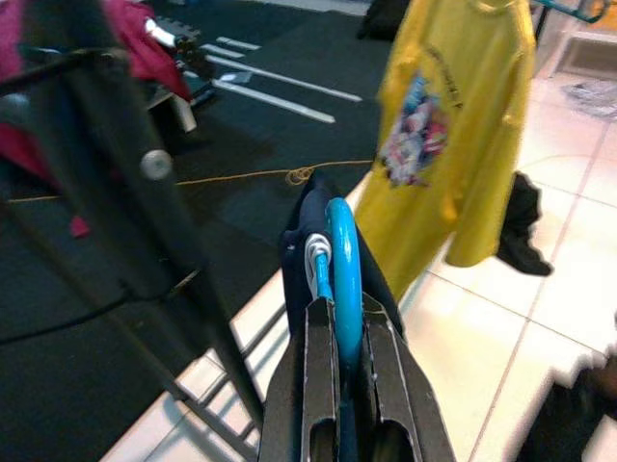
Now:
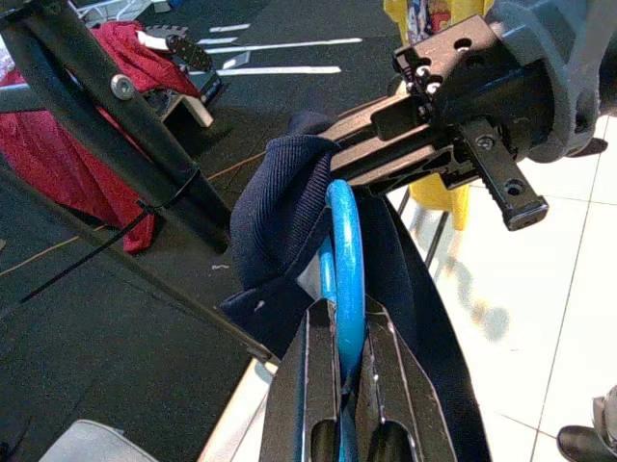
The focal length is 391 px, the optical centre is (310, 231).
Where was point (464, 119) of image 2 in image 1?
moved
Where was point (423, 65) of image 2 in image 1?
moved
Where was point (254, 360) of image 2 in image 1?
[166, 394]
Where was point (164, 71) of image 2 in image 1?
[162, 66]
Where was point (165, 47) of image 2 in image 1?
[171, 43]
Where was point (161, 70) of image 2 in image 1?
[159, 65]
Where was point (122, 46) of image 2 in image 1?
[127, 27]
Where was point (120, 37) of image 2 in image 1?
[127, 17]
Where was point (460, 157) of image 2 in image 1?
moved
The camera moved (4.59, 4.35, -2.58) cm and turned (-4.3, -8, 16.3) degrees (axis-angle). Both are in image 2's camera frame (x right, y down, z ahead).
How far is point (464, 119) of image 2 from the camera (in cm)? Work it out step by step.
In image 1: it moved, so can't triangulate
Estimated depth: about 14.2 cm
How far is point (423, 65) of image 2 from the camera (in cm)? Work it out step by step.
In image 1: it moved, so can't triangulate
Estimated depth: about 14.8 cm
